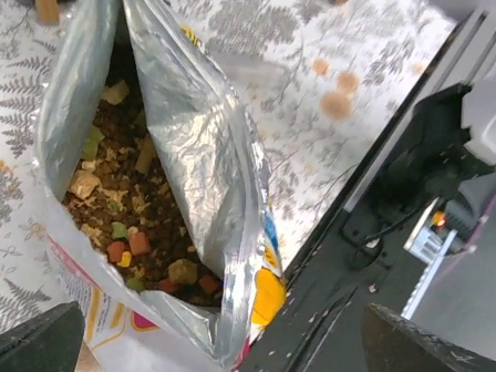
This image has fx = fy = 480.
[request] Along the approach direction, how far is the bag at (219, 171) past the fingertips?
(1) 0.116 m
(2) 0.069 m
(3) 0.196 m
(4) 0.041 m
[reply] 1
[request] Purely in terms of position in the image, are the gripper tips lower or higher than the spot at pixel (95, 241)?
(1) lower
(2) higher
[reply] 1
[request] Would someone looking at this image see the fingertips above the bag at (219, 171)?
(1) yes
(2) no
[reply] 2
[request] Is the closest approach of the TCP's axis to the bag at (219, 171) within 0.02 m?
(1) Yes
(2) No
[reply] 2
